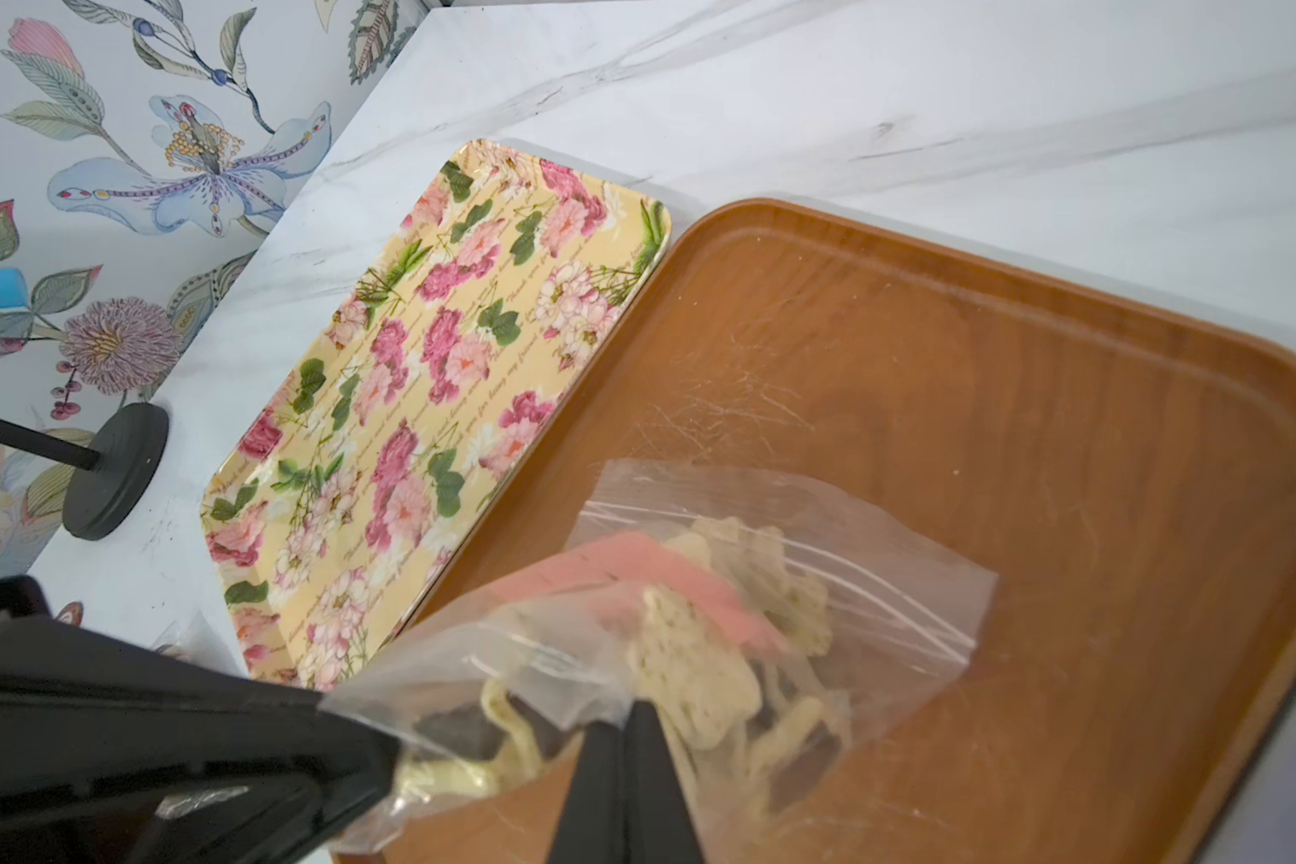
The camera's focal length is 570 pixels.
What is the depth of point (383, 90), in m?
0.539
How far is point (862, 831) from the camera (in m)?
0.154
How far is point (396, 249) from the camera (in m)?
0.391
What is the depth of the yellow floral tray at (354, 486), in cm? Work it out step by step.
Actual size: about 29.8 cm
Edges: (242, 643), (578, 173)
Apparent size = sqrt((578 - 242)^2 + (643 - 173)^2) = 578 px
Distance from the camera = focal length * actual size / apparent size = 570 * 29.8 / 578 = 29.4 cm
